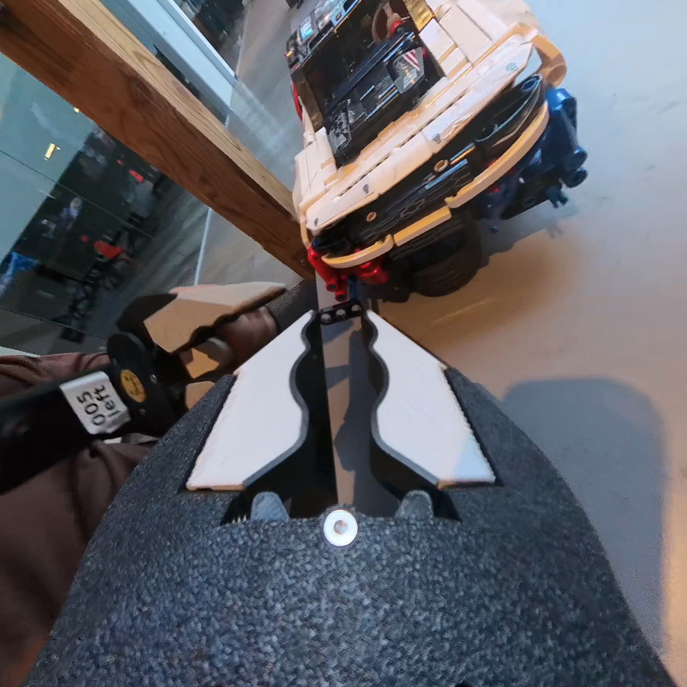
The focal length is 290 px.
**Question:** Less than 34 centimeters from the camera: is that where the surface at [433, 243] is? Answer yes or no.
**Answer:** Yes.

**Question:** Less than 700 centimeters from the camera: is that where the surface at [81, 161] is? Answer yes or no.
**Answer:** Yes.

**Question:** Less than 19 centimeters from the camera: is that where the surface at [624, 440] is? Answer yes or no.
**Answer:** Yes.

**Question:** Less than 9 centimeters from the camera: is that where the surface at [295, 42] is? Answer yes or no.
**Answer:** No.

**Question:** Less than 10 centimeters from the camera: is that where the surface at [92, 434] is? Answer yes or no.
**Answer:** No.

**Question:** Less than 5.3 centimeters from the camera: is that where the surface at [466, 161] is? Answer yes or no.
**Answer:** No.

